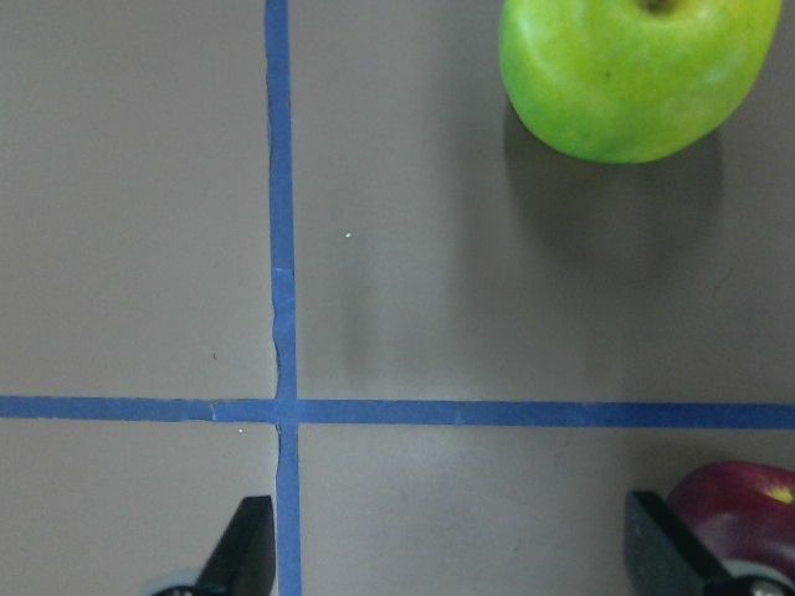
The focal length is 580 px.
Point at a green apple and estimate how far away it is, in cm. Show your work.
Pixel: (634, 75)
Opposite edges: (503, 81), (754, 81)
Size in pixels = 754 - 503 = 251 px
Real size: about 7.1 cm
Depth = focal length * real size / size in pixels = 580 * 7.1 / 251 = 16.4 cm
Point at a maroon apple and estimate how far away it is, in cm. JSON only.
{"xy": [745, 509], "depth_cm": 17.6}
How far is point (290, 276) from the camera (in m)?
0.238
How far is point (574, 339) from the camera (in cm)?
22.7
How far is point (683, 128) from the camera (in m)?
0.163
